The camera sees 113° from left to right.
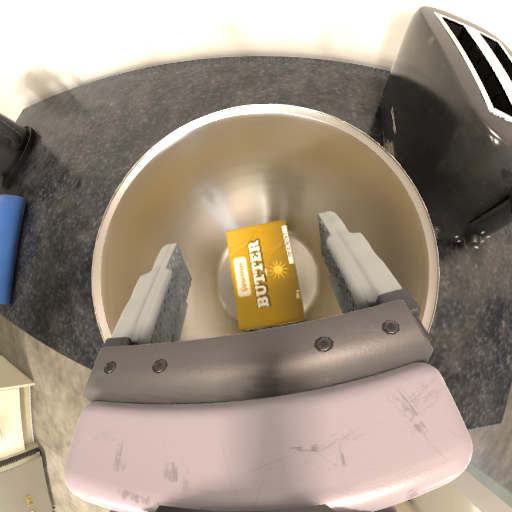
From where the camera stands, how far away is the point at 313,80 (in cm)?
36.8

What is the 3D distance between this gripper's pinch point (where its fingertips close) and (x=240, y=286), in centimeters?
9.4

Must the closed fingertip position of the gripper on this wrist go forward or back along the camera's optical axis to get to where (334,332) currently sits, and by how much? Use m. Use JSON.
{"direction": "back", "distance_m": 0.092}

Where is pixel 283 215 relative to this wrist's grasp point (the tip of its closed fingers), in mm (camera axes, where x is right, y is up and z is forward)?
(34, 40, 131)

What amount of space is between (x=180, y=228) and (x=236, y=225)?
0.209ft

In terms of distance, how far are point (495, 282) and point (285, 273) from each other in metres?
0.319

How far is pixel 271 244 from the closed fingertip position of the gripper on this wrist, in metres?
0.097

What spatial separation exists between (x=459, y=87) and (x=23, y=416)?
2510 millimetres

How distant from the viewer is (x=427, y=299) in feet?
0.484

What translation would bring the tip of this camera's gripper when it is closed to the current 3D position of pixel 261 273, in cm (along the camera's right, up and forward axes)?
(0.8, -2.1, 8.8)

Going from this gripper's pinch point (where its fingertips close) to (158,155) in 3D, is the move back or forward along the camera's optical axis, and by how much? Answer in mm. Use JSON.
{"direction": "forward", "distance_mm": 48}

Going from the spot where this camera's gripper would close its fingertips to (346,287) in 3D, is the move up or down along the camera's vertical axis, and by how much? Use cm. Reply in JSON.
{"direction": "down", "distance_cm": 1.8}

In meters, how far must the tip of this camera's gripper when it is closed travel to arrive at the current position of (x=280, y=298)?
0.094

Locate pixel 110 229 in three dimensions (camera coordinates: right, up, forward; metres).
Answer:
(-0.121, 0.022, 0.192)

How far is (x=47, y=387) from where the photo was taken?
4.008ft

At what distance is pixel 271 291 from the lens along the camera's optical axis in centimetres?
23.6

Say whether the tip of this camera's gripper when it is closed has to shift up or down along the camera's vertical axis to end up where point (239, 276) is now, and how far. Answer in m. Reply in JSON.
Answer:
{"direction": "down", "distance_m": 0.024}

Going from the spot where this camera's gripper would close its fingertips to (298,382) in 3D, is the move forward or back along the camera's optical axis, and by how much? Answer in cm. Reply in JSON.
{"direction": "back", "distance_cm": 10.2}

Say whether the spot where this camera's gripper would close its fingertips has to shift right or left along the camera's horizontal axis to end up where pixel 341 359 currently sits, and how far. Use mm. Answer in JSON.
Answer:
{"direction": "right", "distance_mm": 23}

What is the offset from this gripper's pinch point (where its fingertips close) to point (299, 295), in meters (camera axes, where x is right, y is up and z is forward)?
(0.043, -0.040, 0.078)
